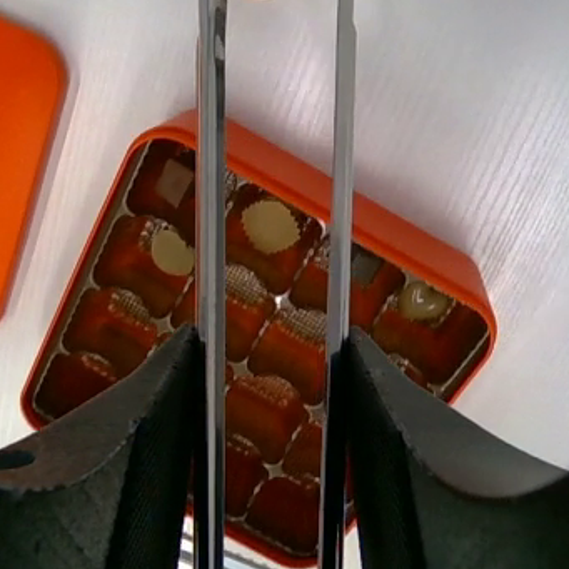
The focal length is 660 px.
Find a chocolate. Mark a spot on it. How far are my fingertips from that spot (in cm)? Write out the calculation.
Where the fingertips would meet: at (270, 335), depth ≈ 14.9 cm
Chocolate: at (271, 227), depth ≈ 31.8 cm
Forward = object depth - fingertip depth = 31.8 - 14.9 = 16.9 cm
Right of the fingertips ≈ -0.3 cm
Down from the fingertips ≈ -3.2 cm
Distance = sqrt(forward^2 + right^2 + down^2) = sqrt(16.9^2 + (-0.3)^2 + (-3.2)^2) = 17.2 cm
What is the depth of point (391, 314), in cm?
33.2
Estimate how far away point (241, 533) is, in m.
0.348
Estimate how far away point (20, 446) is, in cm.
7.9
